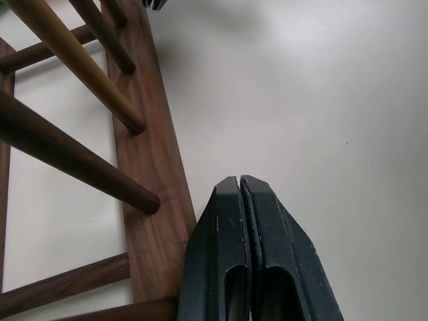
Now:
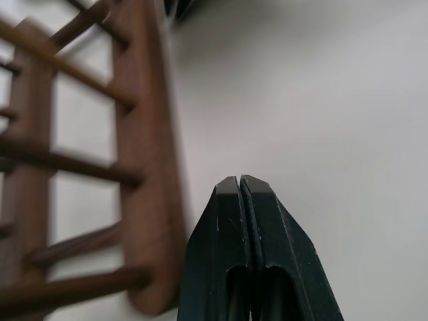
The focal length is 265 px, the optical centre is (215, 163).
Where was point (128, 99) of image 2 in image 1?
moved
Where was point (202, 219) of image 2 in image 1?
on the gripper
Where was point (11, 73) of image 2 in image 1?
out of view
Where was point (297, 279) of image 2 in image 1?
on the gripper
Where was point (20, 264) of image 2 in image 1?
out of view
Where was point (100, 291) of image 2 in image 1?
on the gripper
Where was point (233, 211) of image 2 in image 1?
on the gripper
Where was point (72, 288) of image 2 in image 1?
on the gripper
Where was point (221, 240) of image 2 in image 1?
on the gripper
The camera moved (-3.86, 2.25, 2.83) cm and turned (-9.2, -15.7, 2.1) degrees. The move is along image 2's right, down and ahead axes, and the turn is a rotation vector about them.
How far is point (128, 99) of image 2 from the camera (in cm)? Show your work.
In image 1: it moved, so can't triangulate
Depth ≈ 12.0 cm
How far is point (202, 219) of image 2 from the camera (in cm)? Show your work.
In image 1: it moves with the camera, so can't triangulate
Depth ≈ 7.3 cm
